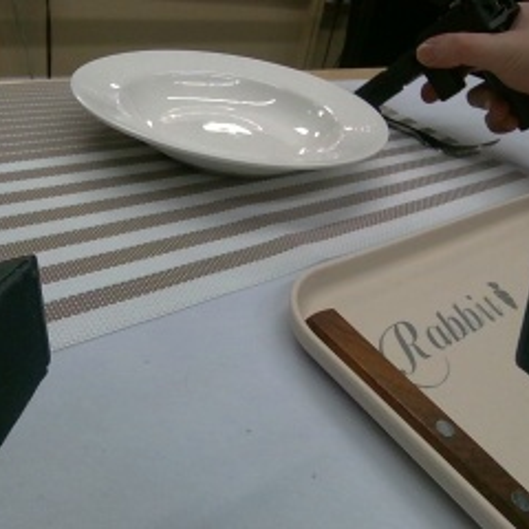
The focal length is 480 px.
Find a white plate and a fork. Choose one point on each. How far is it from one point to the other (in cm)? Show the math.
White plate: pixel (239, 115), depth ≈ 37.6 cm
Fork: pixel (450, 148), depth ≈ 41.4 cm
Gap in the image plane ≈ 18.5 cm
Depth gap = 41.4 - 37.6 = 3.8 cm
Total distance = √(gap in the image plane² + depth gap²) = √(18.5² + 3.8²) = 18.9 cm
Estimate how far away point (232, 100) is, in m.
0.389
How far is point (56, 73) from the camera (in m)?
1.469
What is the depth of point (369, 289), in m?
0.229
